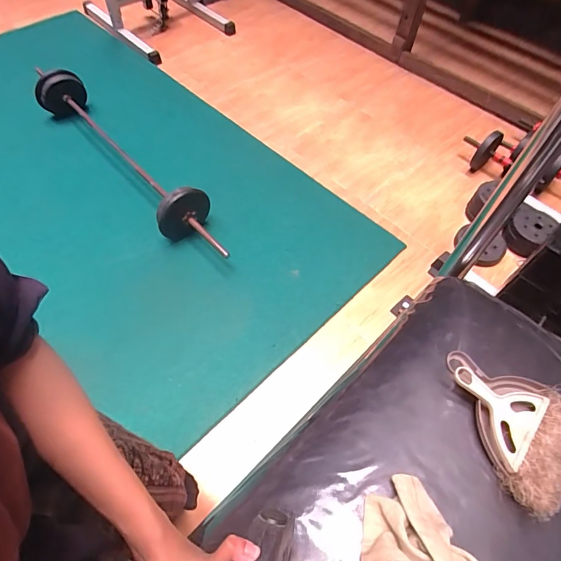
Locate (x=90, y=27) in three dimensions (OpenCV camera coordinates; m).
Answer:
(-1.074, -1.429, 2.178)

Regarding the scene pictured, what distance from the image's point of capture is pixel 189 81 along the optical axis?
201.5 cm

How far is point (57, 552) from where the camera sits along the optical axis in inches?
13.55

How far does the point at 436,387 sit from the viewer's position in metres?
0.574

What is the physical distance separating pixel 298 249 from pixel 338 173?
0.447 m

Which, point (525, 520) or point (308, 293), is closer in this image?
point (525, 520)

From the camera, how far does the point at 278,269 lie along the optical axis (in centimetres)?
146.6

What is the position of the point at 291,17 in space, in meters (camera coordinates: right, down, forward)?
(0.066, -1.527, 2.240)

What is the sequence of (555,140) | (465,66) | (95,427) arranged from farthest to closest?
(465,66), (555,140), (95,427)

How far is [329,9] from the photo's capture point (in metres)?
2.389

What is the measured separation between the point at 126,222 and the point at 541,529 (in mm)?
1544

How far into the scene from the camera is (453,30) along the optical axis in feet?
7.446

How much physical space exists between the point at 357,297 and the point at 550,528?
1.004 metres

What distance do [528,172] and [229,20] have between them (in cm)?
216.6

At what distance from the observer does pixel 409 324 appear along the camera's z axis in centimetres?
69.3

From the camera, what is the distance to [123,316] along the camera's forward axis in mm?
1331

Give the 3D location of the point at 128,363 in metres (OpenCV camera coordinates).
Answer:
(-0.488, 0.267, 1.236)

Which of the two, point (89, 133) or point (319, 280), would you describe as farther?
point (89, 133)

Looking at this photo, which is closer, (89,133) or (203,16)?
(89,133)

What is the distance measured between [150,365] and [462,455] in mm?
989

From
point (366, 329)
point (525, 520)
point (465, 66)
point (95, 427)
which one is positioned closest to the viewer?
point (95, 427)

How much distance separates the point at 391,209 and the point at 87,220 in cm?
128.5

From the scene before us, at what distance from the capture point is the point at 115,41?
7.004 ft
